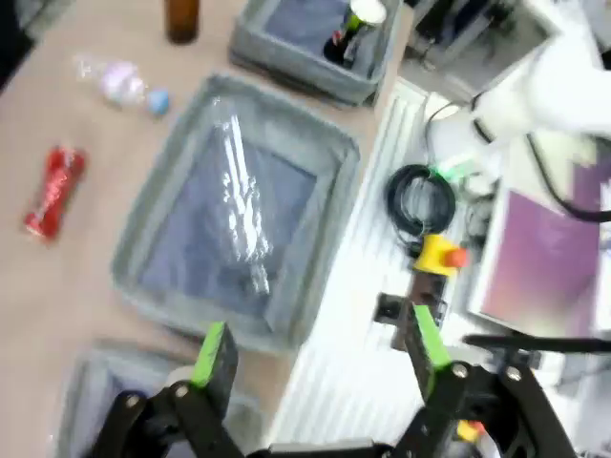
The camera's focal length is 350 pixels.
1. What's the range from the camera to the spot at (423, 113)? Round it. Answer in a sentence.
Along the camera's viewing axis, the spot at (423, 113) is 74 centimeters out.
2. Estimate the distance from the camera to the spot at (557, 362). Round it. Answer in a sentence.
In camera coordinates, the spot at (557, 362) has a depth of 71 centimeters.
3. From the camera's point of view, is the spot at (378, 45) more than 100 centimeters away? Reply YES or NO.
NO
